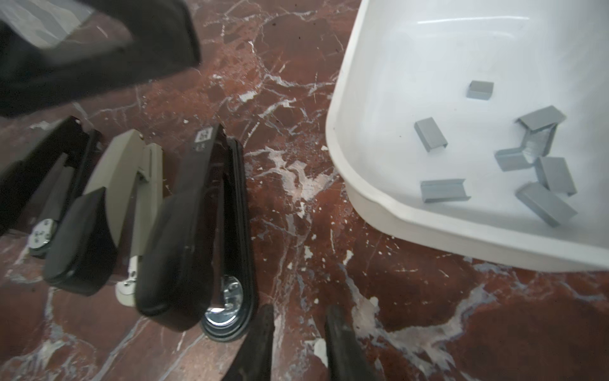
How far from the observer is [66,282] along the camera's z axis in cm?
12.3

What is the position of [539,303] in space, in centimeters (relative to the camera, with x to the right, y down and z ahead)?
(13.2, 5.7, 11.7)

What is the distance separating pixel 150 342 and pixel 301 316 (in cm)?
11.1

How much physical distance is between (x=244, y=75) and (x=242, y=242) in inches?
7.87

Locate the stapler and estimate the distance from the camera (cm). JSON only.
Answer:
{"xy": [184, 231], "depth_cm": 10.9}

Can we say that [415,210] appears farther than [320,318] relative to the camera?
No

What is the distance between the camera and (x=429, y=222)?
8.3cm

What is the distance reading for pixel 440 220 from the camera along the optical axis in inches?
3.26

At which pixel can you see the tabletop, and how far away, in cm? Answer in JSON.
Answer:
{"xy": [297, 98], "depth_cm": 22.7}

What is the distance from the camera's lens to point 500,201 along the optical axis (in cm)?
13.9

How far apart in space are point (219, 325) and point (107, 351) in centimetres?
9.4

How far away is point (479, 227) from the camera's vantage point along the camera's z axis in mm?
79

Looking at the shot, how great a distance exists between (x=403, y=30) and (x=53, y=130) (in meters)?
0.39

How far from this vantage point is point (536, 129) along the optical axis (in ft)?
0.49

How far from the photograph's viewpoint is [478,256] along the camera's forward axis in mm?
116

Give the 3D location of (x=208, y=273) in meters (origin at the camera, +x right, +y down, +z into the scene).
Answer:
(-0.045, 0.039, 0.110)

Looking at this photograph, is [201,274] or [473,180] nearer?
[201,274]

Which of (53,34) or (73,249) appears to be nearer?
(73,249)

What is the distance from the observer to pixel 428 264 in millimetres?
136
